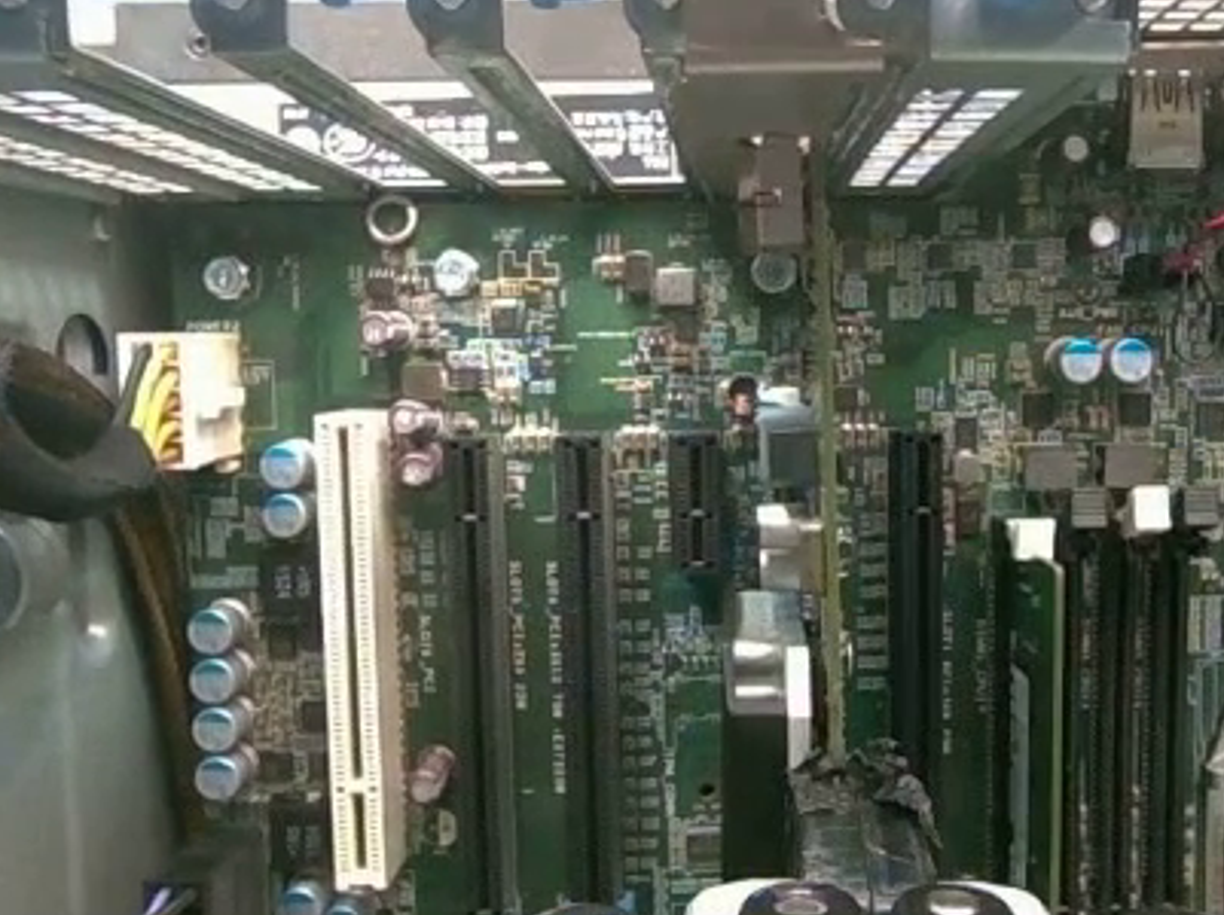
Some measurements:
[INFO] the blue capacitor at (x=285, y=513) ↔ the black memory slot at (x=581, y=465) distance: 0.054 metres
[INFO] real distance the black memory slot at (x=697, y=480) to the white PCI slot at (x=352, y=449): 0.061 metres
